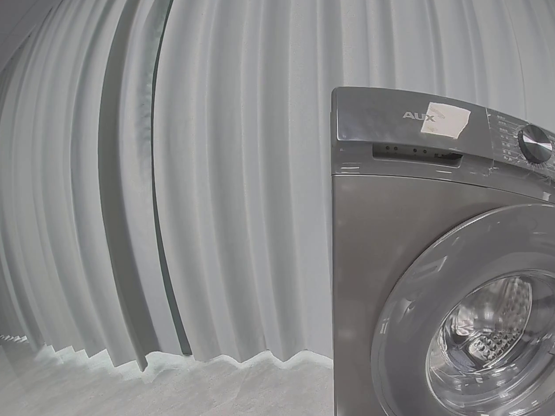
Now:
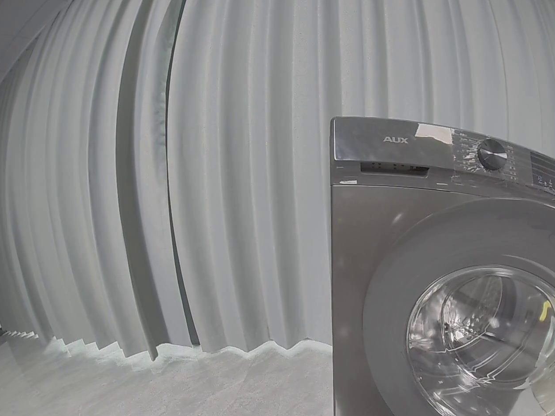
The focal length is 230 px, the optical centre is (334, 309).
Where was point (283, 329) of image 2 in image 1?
[279, 339]
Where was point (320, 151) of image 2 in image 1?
[319, 144]
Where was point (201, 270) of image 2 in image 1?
[190, 275]
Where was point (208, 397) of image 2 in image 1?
[197, 415]
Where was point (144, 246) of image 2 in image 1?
[129, 250]
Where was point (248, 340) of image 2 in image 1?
[241, 351]
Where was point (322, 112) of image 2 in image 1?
[321, 99]
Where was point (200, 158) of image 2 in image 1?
[188, 153]
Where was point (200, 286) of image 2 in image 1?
[189, 293]
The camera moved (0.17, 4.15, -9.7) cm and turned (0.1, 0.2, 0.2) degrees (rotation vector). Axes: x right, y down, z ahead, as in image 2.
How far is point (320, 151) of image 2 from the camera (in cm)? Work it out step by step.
Same point in image 1: (319, 144)
Lens distortion: too large to triangulate
Depth ≈ 78.1 cm
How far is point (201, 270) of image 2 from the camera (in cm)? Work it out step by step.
Same point in image 1: (190, 275)
Lens distortion: too large to triangulate
Depth ≈ 96.7 cm
